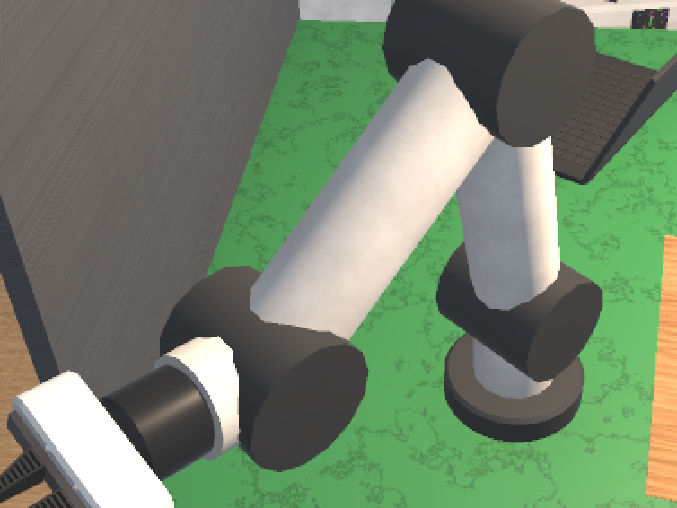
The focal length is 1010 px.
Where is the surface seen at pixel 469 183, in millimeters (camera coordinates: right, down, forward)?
(107, -57, 823)

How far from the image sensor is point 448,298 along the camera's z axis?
978 millimetres

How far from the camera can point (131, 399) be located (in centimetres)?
69.8

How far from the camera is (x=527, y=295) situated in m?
0.910

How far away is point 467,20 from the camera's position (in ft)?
2.332

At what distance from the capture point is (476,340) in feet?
3.283

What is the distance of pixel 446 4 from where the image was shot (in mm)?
726

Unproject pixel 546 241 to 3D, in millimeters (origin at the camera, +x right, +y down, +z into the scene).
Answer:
(182, -11, 876)

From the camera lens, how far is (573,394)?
1.010m

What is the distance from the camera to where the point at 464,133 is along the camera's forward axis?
72.9 centimetres

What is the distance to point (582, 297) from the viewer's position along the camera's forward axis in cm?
93.4
